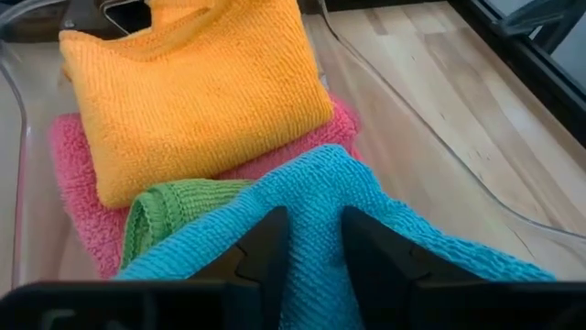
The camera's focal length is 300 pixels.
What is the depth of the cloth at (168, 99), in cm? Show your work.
True size ≈ 10.4 cm
Edge pixels: (83, 121), (314, 62)
Size in pixels = √((314 - 83)² + (121 - 62)²) = 238 px
Depth = focal length · true size / size in pixels = 300 · 10.4 / 238 = 13.1 cm
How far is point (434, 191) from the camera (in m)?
0.21
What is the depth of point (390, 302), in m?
0.07
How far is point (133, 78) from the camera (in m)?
0.13
